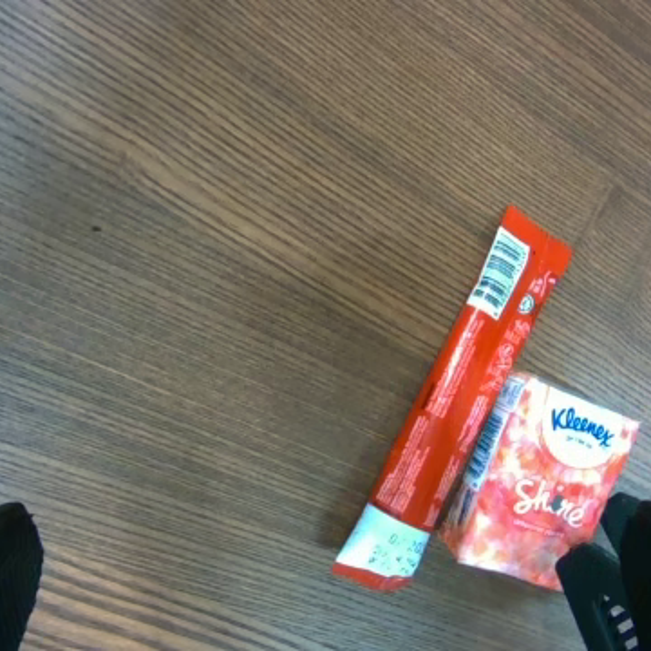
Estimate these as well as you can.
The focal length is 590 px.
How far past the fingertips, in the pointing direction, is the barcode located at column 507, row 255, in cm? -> About 14.3 centimetres, forward only.
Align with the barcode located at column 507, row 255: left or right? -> Right, no doubt.
